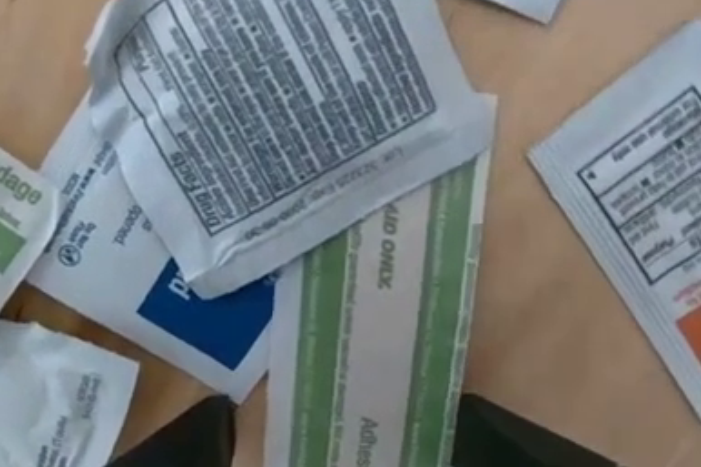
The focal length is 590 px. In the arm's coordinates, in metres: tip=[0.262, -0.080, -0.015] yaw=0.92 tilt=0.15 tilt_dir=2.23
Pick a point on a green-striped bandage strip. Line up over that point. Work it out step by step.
Green-striped bandage strip: pixel (378, 364)
Where the gripper would land: (346, 425)
Offset right in the picture ≈ 0.005 m
Offset up in the picture ≈ 0.013 m
Picture right, in the arm's axes = (cos(yaw), sin(yaw)) = (cos(0.92), sin(0.92)) = (0.606, 0.796)
Picture up, in the arm's axes = (-sin(yaw), cos(yaw)) = (-0.796, 0.606)
Move = offset right * picture right + offset up * picture up = 0.005 * (0.606, 0.796) + 0.013 * (-0.796, 0.606) = (-0.007, 0.012) m
New position = tip + move = (0.262, -0.080) + (-0.007, 0.012) = (0.255, -0.068) m
Distance to move = sqrt((-0.007)^2 + 0.012^2) = 0.014 m
Lined up to begin with (within 0.02 m)? 0.014 < 0.02, so yes
